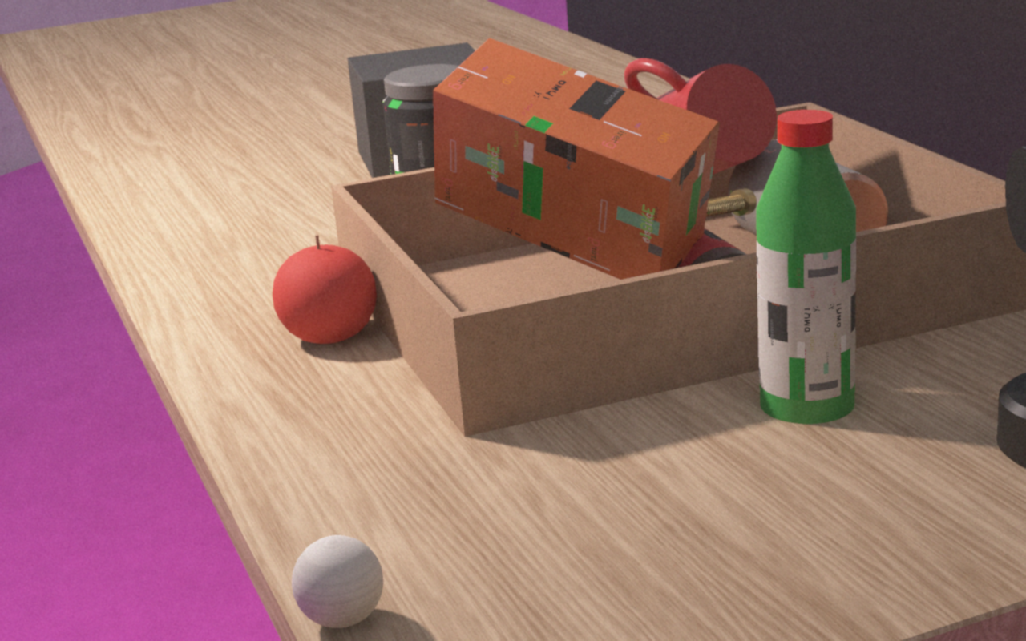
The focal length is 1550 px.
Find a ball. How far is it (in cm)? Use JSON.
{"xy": [337, 582], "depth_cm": 70.6}
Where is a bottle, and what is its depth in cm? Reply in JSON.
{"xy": [806, 277], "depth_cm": 85.5}
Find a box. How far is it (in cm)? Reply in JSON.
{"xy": [572, 161], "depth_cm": 94.8}
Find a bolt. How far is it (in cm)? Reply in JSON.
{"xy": [733, 203], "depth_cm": 108.9}
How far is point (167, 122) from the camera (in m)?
1.68
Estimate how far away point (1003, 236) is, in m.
0.99
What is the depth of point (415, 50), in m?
1.47
